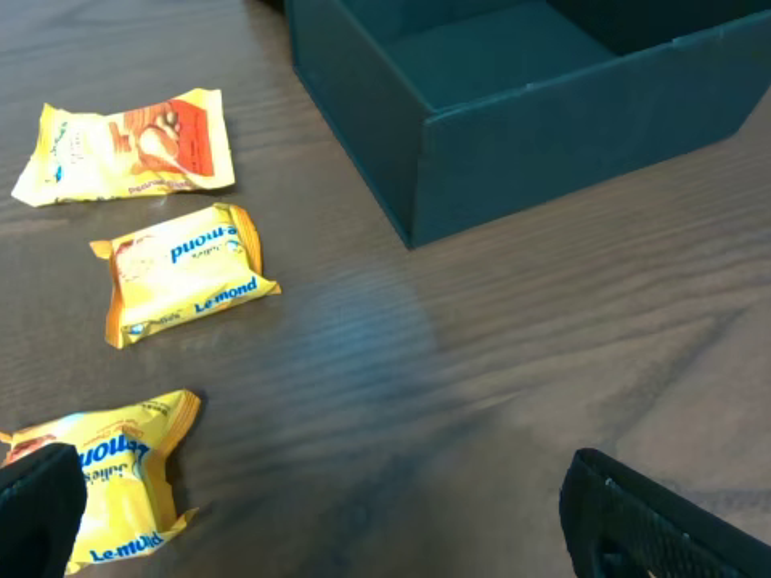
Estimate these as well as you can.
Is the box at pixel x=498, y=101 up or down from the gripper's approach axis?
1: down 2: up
2: up
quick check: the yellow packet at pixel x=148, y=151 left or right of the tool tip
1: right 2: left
2: left
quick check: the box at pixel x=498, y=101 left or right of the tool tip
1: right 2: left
1: right
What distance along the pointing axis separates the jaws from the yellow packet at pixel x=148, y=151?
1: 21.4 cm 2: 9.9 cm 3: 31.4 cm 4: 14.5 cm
1: 21.4 cm
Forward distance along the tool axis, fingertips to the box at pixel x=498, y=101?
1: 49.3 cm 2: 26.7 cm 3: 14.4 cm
3: 14.4 cm
